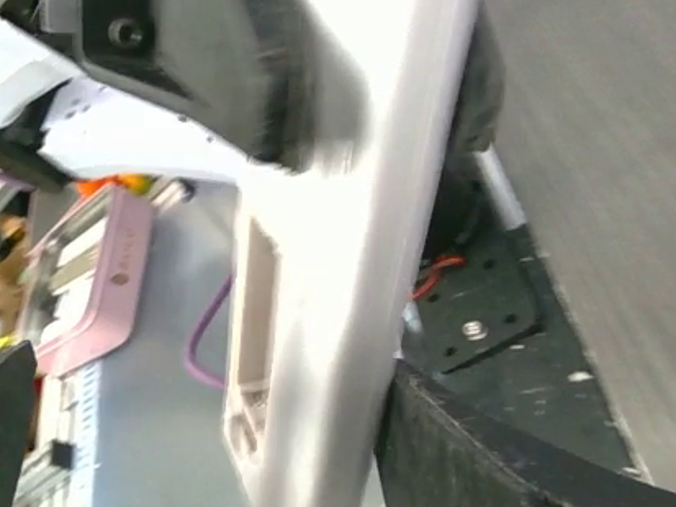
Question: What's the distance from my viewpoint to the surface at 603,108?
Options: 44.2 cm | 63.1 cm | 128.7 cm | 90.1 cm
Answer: 44.2 cm

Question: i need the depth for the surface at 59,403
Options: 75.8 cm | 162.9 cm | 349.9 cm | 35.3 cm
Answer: 75.8 cm

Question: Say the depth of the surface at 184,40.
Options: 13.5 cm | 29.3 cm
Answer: 13.5 cm

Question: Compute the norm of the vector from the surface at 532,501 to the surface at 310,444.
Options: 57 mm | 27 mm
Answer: 57 mm

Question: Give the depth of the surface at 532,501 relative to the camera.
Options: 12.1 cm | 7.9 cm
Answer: 7.9 cm

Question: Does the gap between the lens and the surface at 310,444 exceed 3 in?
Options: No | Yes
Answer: Yes

